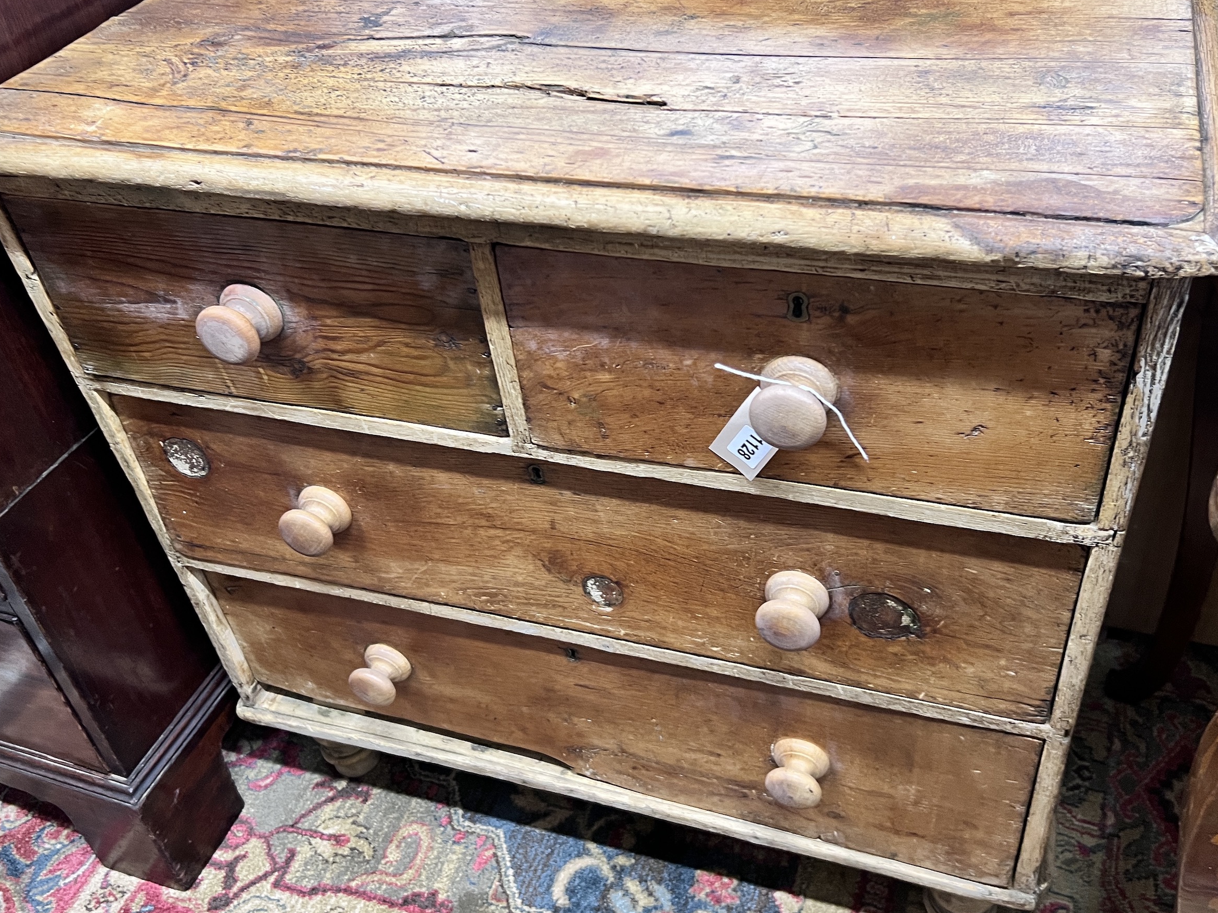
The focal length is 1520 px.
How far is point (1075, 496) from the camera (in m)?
1.064
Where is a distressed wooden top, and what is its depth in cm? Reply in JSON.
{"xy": [671, 86], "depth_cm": 113.1}
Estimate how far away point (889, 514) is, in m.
1.113
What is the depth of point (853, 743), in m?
1.310
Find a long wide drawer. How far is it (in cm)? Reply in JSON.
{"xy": [624, 556], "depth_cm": 125.5}
